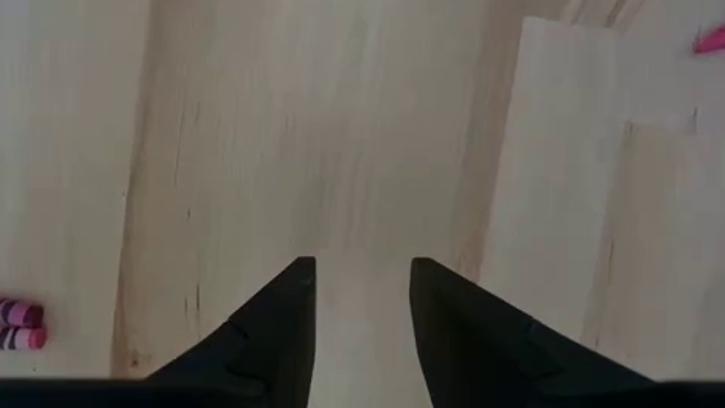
I'd like the distance from the camera to the point at (201, 92). Measure in cm.
Answer: 18.2 cm
Estimate the distance that separates the point at (189, 39) and the point at (649, 364). Measure in cm.
Answer: 22.1 cm
Tell me the distance from the viewpoint to the point at (649, 364). Measure in cm.
Answer: 20.8 cm
Depth to the point at (572, 292), please. Measure in cm.
Answer: 20.2 cm
